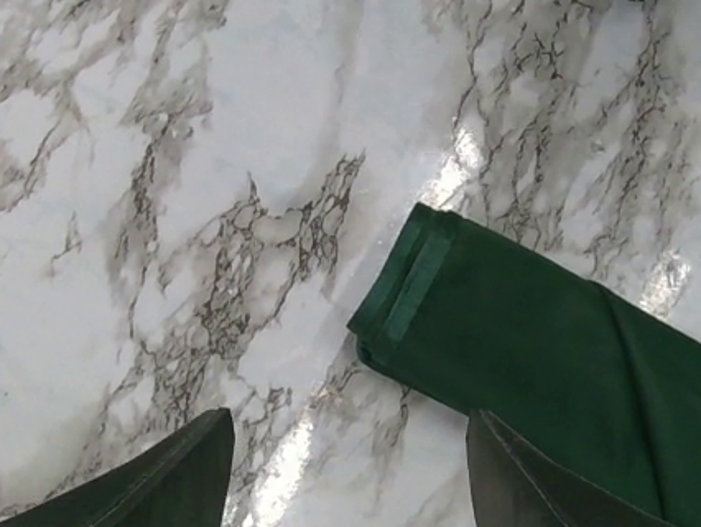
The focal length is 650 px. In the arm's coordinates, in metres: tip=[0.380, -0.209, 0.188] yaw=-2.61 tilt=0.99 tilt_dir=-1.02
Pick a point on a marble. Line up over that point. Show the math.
Marble: pixel (139, 163)
Where the gripper would land: (372, 424)
Offset right in the image ≈ -0.117 m
Offset up in the image ≈ 0.130 m
Image right, in the arm's axes = (cos(yaw), sin(yaw)) = (cos(-2.61), sin(-2.61)) = (-0.862, -0.507)
Image up, in the arm's axes = (-sin(yaw), cos(yaw)) = (0.507, -0.862)
Move = offset right × image right + offset up × image up = -0.117 × (-0.862, -0.507) + 0.130 × (0.507, -0.862) = (0.167, -0.053) m
Goal = tip + move = (0.380, -0.209) + (0.167, -0.053) = (0.547, -0.262) m
Distance to move = √(0.167² + (-0.053)²) = 0.175 m
Lined up before moving (within 0.02 m)? 0.175 ≥ 0.02, so no
